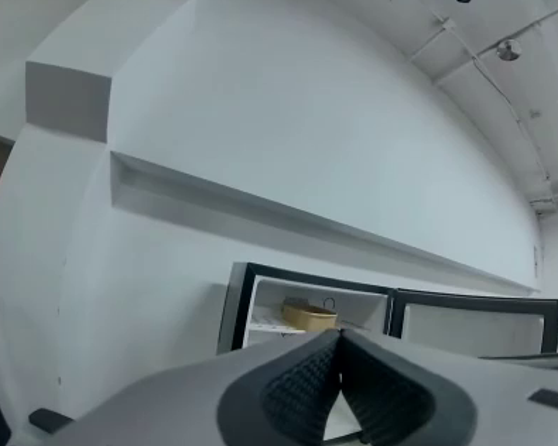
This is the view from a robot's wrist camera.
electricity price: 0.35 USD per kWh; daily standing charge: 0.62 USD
Prompt: Which is the more faraway one, the point at (375, 50) or the point at (163, 163)?
Response: point at (375, 50)

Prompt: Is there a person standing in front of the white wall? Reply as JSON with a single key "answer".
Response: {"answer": "no"}

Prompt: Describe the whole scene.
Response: A large white wall with a long recessed ledge fills most of the view, with pipes running across a white ceiling at the upper right. Below it, a small dark-edged cabinet that looks like a mini fridge stands open, with a tan container inside. Dark gripper fingers and a grey surface fill the bottom of the picture.

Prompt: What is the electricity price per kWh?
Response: 0.35 USD per kWh

Prompt: 200 mm — is the container at (307, 315) closer than that to the camera?
Response: no

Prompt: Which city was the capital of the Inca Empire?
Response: Cusco

